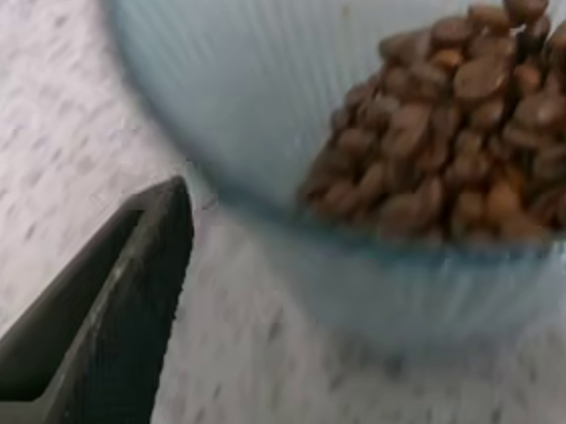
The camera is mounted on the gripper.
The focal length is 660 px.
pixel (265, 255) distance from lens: 16.8 cm
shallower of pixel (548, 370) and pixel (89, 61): pixel (548, 370)
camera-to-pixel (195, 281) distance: 17.6 cm
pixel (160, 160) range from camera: 19.2 cm
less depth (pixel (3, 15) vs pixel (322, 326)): pixel (322, 326)
